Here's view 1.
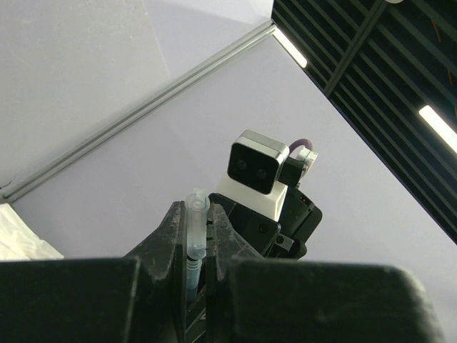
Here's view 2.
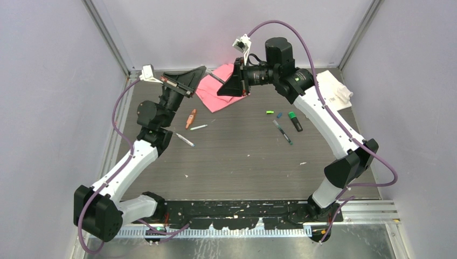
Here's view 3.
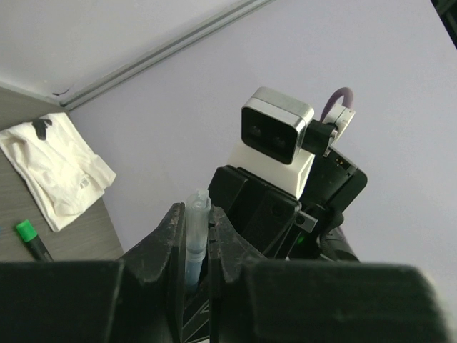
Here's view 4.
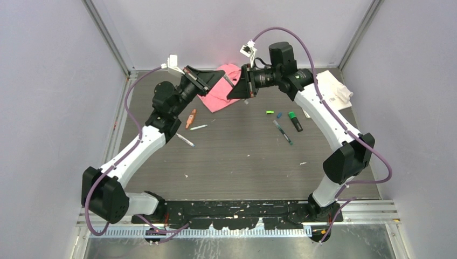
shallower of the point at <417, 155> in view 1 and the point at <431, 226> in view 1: the point at <431, 226> in view 1
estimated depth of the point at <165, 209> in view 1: 33 inches
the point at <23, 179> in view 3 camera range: 22 inches
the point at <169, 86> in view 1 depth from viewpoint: 36 inches
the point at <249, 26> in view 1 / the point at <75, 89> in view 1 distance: 21 inches
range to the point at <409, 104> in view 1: 91 inches
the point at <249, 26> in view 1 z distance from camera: 36 inches
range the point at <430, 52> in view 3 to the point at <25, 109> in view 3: 36 inches
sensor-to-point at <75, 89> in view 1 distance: 27 inches
